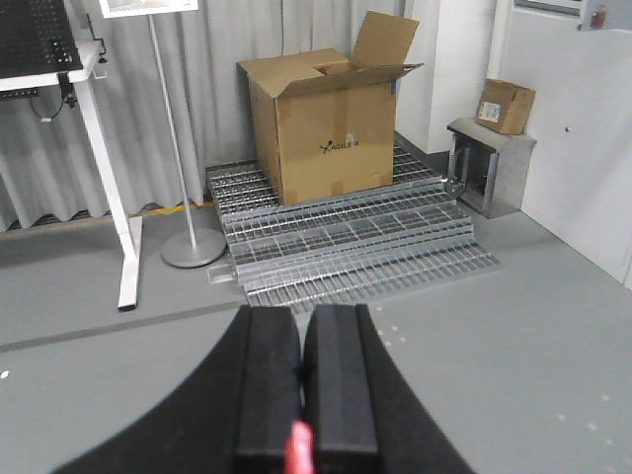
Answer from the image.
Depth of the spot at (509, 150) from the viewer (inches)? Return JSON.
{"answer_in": 80.6}

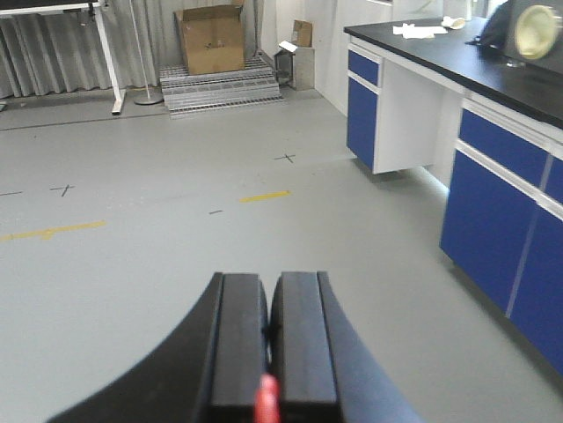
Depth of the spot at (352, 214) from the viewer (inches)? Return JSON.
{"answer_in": 80.7}

